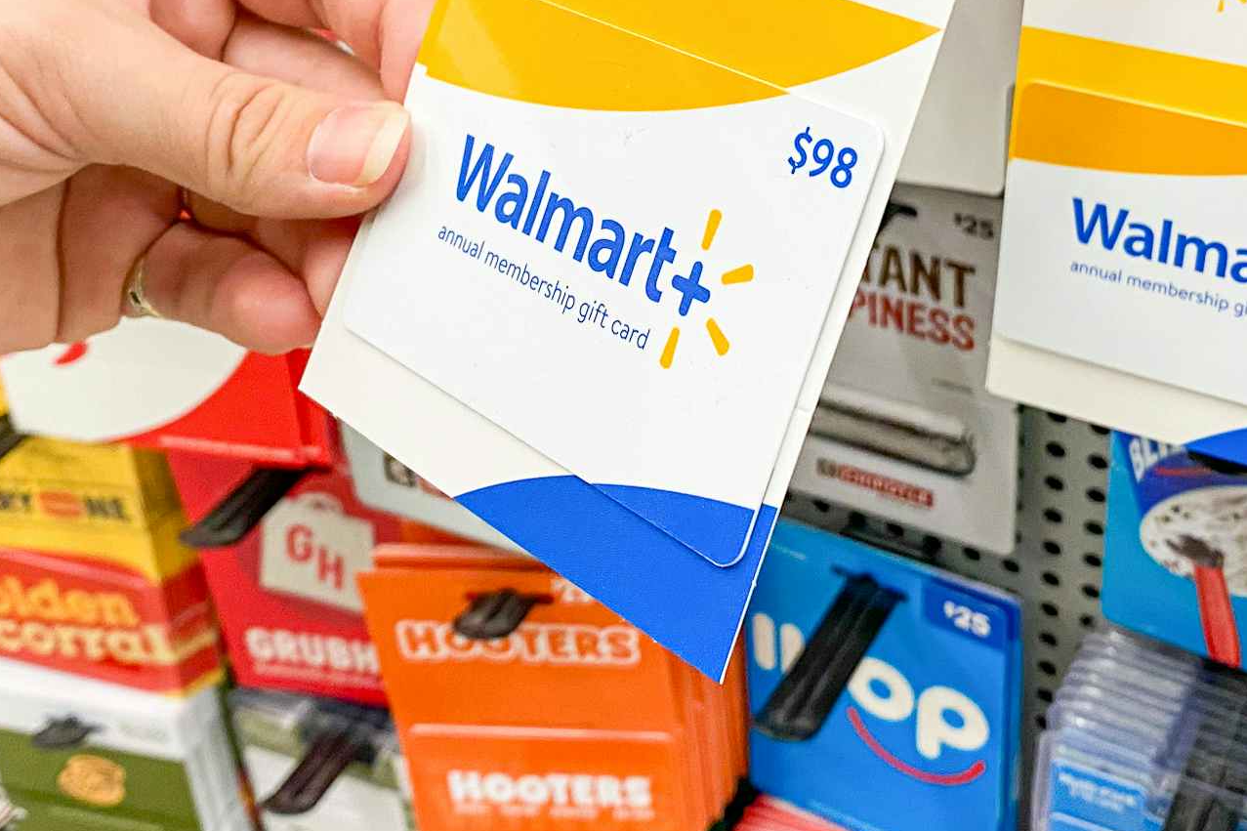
Operator: If I'm looking through this camera, how far away is the red gift card at x=84, y=616? Measure in metres. Reply in plain English.
Robot: Roughly 0.852 m from the viewpoint.
